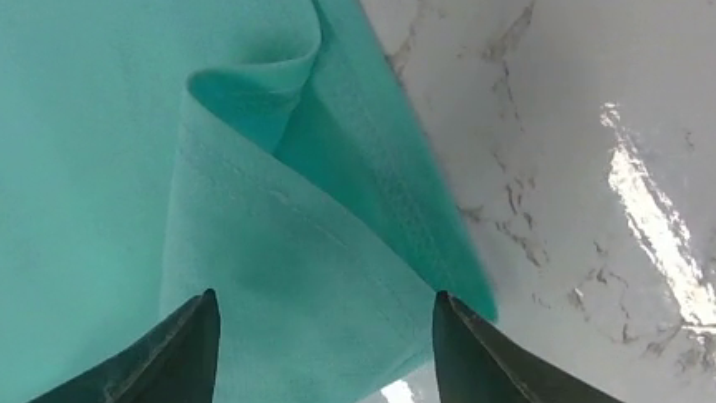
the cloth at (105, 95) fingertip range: 10 centimetres
